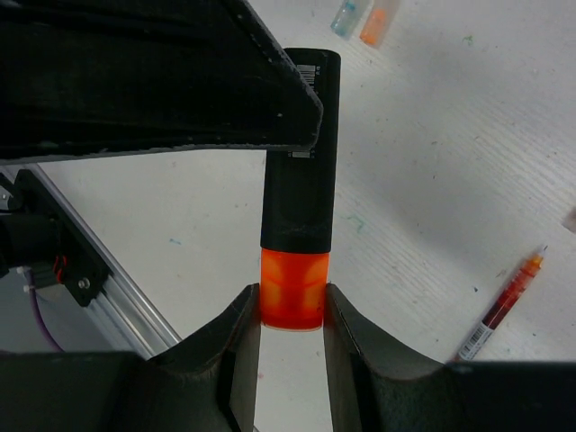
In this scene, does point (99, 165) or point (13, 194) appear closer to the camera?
point (99, 165)

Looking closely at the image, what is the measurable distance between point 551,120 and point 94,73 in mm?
251

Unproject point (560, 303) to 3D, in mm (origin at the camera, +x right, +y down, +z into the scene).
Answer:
(171, 53, 226)

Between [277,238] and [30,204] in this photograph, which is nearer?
[277,238]

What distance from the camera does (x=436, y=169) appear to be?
25.1 centimetres

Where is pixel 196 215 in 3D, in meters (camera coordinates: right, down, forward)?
(-0.099, -0.006, 0.354)

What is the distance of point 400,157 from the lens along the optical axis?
0.261 m

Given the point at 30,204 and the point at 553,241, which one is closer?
the point at 553,241

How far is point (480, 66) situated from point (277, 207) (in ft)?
0.629

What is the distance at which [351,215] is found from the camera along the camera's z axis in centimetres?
28.3

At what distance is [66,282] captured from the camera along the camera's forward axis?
0.447 metres

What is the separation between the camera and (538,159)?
0.223 metres

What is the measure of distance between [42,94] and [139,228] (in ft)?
1.160

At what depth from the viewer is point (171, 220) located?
0.371 metres

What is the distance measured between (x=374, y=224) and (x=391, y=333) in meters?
0.087

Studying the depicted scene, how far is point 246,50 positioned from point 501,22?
0.224 metres

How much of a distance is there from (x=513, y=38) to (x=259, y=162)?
204 mm

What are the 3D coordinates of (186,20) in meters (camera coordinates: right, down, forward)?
(-0.022, -0.040, 0.070)

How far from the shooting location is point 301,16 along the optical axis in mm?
283

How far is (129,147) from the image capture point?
0.241ft

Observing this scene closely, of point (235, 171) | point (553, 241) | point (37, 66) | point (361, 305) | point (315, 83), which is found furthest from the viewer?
point (235, 171)

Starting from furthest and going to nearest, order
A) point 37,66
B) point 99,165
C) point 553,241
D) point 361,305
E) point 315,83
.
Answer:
point 99,165
point 361,305
point 553,241
point 315,83
point 37,66

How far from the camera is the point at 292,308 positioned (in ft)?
0.436
